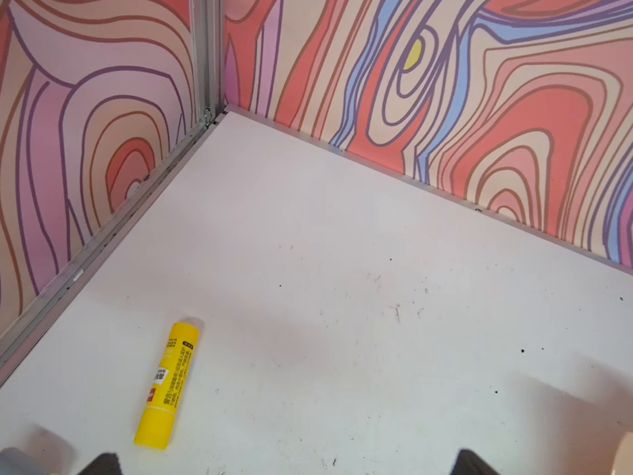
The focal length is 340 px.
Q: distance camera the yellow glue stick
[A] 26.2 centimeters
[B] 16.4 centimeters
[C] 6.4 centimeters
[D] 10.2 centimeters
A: A
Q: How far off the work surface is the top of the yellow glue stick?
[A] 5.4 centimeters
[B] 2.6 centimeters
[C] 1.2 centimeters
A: B
